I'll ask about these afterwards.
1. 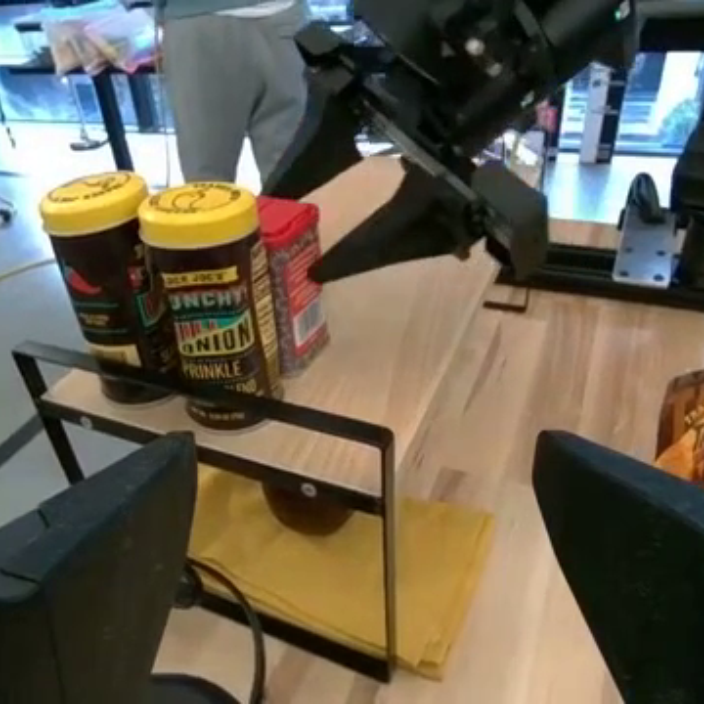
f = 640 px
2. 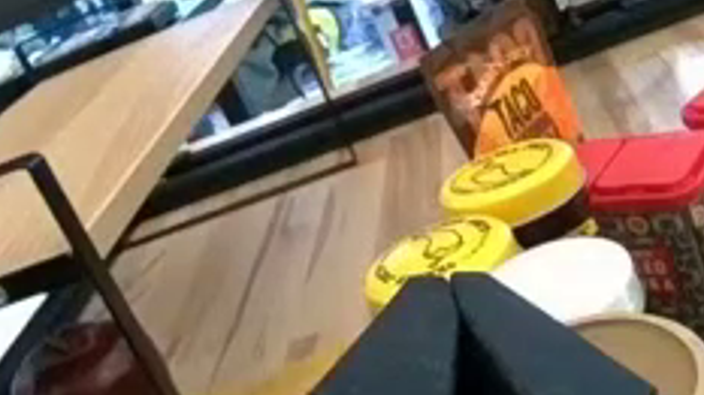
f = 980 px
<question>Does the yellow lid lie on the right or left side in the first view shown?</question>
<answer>left</answer>
